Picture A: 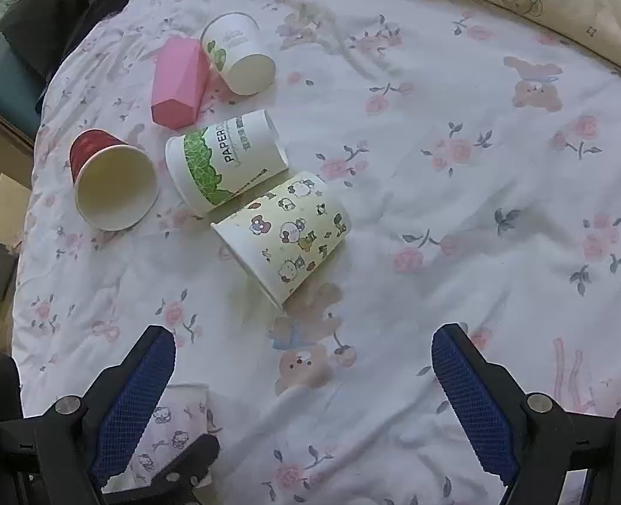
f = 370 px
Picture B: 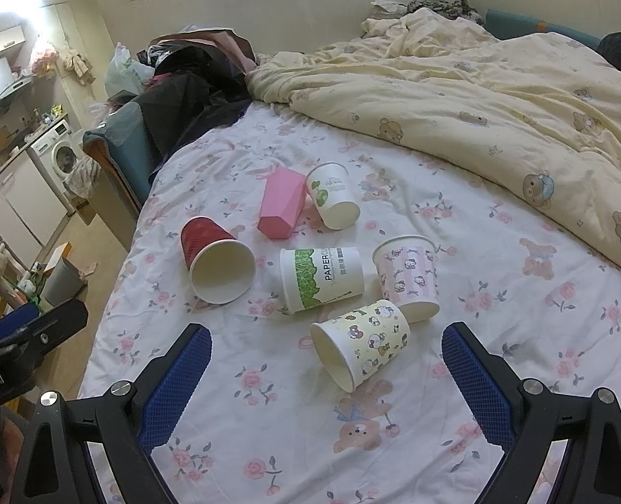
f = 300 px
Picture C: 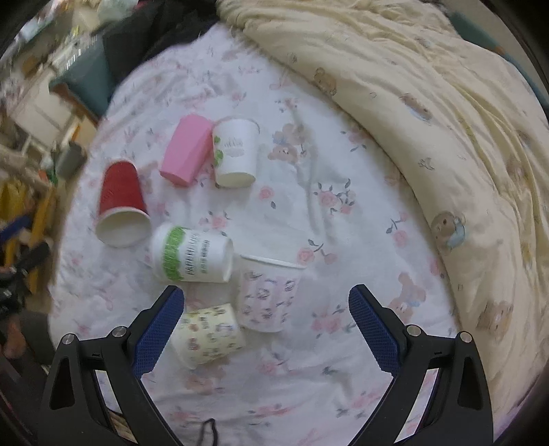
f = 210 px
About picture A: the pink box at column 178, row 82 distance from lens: 33.6 cm.
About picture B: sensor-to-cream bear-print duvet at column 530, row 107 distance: 41.0 cm.
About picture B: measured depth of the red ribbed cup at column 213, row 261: 34.1 cm.
